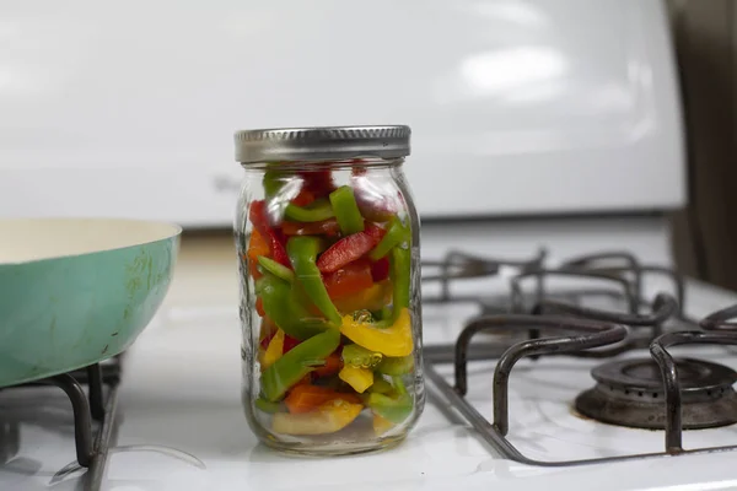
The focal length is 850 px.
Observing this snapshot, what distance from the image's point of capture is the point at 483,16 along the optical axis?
0.95 m

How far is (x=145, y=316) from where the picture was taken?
48 cm

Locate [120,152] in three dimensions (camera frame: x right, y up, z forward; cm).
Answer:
(-25, 9, 87)

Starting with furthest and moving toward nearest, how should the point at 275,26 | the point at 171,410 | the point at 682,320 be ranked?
1. the point at 275,26
2. the point at 682,320
3. the point at 171,410

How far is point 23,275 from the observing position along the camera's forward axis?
40 centimetres

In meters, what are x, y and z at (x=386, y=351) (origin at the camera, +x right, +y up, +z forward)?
(0.01, -0.06, 0.47)

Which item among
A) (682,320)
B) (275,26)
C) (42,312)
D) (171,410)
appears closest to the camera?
(42,312)

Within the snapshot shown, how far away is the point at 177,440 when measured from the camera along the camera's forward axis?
0.50 m

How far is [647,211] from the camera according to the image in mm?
989

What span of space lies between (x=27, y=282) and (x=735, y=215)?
896 millimetres

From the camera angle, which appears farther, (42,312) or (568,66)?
(568,66)

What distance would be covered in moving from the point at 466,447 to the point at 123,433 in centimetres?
21

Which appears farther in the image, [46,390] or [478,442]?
[46,390]

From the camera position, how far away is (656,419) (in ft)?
1.67

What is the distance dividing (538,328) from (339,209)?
202mm

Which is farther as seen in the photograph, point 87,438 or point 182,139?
point 182,139

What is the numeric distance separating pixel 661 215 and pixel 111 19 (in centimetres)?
65

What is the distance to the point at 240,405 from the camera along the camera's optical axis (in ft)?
1.88

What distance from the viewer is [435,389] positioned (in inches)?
23.6

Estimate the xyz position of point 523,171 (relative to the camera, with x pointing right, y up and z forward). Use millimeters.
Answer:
(169, 81, 928)

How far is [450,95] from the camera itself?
923mm

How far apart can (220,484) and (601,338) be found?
25 centimetres

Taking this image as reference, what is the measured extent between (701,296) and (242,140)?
23.6 inches
